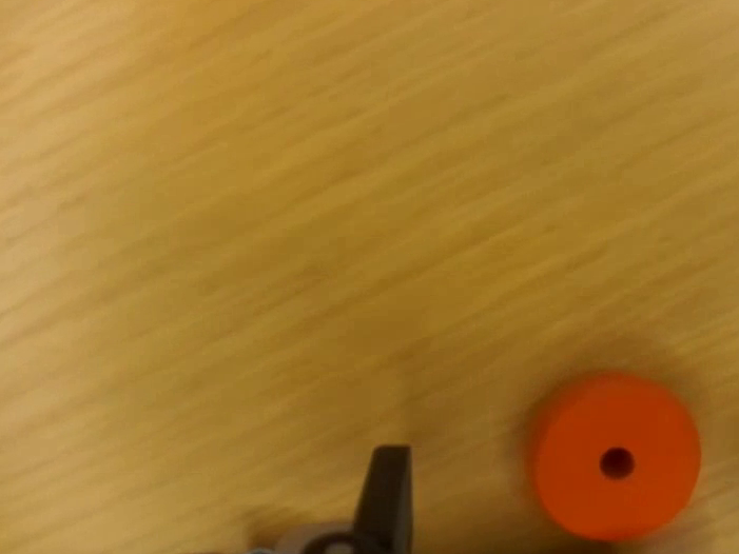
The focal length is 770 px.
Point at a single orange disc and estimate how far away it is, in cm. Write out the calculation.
Pixel: (579, 478)
Edges: (525, 456), (701, 456)
Apparent span = 701 - 525 = 176 px
Physical span ≈ 3.8 cm
Distance from the camera = focal length * physical span / apparent span = 770 * 3.8 / 176 = 16.6 cm
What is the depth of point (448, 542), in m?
0.178
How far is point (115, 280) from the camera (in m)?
0.155
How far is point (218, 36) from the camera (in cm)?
14.4
